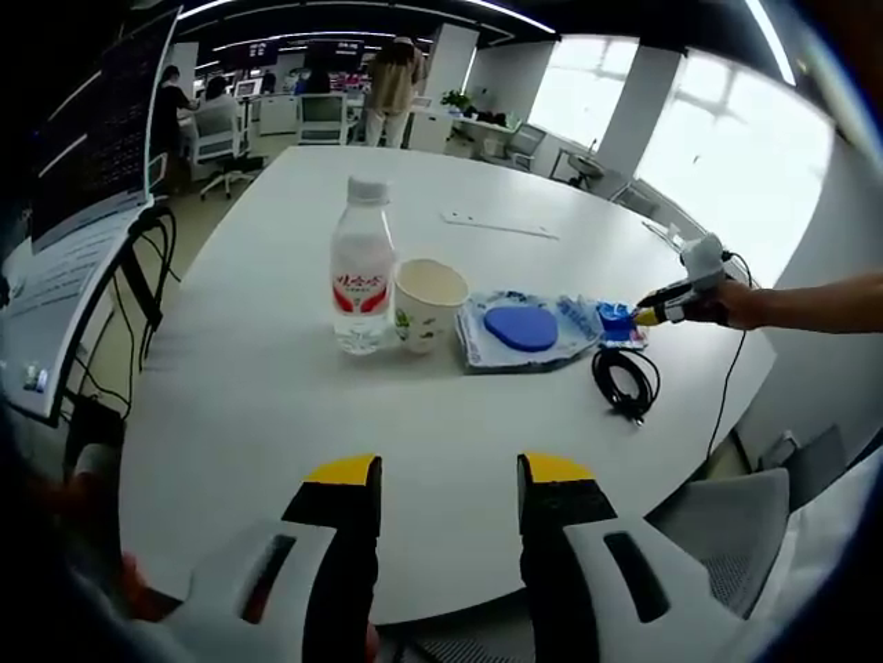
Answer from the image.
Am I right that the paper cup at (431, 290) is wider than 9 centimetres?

no

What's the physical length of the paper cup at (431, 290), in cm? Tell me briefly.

I'd put the paper cup at (431, 290) at 9.3 centimetres.

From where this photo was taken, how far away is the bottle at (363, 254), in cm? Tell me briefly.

Close to 20.8 centimetres.

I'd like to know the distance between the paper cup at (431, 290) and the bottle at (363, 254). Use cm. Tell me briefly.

Roughly 10.7 centimetres in a straight line.

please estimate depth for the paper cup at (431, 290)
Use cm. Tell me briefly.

30.3 centimetres from the camera.

